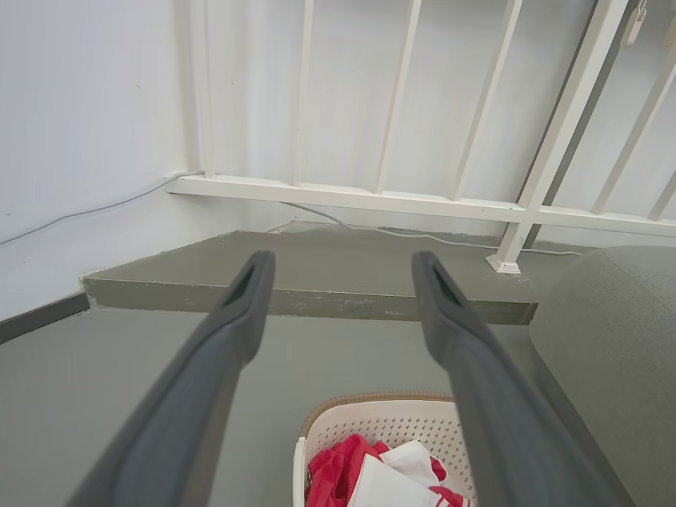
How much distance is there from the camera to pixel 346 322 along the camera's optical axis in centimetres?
79.3

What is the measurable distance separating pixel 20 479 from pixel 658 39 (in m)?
1.517

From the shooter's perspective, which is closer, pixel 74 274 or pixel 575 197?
pixel 74 274

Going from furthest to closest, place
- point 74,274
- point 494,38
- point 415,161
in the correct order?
point 415,161 → point 494,38 → point 74,274

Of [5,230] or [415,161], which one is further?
[415,161]

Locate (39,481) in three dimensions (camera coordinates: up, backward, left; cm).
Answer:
(-31.5, -44.7, 40.9)

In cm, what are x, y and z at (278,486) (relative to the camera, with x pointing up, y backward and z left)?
(-33.6, -49.5, 8.6)

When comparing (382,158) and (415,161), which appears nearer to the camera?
(382,158)

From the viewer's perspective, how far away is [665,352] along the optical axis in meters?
0.428

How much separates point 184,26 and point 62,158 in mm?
323

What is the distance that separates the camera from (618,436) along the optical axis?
464mm

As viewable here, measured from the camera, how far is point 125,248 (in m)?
0.727

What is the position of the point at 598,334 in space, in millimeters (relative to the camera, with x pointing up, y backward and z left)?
(-122, -521, -393)

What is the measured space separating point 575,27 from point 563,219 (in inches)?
19.09

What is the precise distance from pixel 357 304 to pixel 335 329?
0.242 ft

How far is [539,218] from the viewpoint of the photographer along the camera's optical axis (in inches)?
34.18

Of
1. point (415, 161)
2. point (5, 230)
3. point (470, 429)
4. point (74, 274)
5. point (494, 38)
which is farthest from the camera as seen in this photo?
point (415, 161)

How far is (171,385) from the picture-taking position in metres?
0.064

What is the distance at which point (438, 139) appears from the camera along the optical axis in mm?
961

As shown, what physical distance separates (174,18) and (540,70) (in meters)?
0.892

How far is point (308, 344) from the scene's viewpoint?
0.724m

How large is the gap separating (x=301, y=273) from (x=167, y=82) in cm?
47.8

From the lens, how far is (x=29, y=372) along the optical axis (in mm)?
577
